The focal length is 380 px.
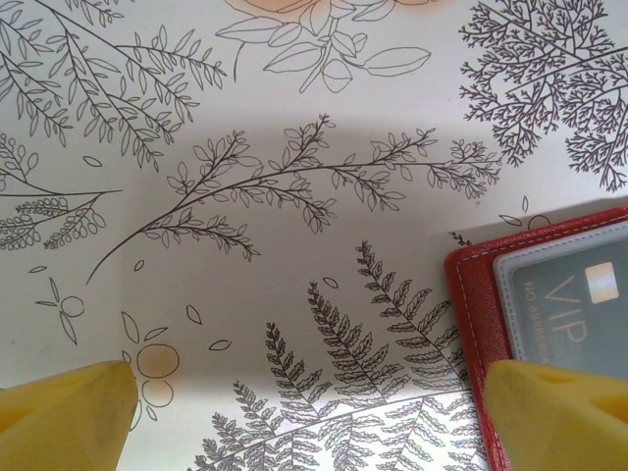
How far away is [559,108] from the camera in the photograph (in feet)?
0.39

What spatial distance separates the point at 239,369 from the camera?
118 mm

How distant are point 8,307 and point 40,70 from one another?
7.2cm

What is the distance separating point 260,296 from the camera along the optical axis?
117mm

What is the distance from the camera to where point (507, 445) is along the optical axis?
8.8 cm

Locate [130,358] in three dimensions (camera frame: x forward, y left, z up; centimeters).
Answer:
(11.6, 5.7, -3.8)

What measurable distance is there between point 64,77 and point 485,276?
13.8 centimetres

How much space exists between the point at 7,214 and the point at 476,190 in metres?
0.14

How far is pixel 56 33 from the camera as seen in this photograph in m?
0.11

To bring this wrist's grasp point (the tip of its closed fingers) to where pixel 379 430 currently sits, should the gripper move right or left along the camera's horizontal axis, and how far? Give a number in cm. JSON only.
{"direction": "right", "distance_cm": 1.8}

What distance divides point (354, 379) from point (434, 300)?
0.115 ft

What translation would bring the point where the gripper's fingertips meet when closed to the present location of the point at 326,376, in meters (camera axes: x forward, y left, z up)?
(0.025, -0.001, -0.009)

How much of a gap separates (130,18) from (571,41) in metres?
0.14

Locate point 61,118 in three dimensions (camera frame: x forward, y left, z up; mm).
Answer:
(113, 76, 35)

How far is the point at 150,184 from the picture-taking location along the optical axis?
11.4cm

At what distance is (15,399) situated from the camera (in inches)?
2.68

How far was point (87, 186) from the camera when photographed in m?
0.11

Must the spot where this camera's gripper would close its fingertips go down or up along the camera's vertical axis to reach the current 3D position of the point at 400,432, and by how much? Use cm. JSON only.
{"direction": "down", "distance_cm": 2.8}

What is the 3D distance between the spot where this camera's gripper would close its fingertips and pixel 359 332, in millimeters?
28

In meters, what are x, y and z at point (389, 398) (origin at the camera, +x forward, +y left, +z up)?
(0.120, -0.023, -0.051)

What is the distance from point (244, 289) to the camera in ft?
0.38

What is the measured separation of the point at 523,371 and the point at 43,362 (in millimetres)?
133
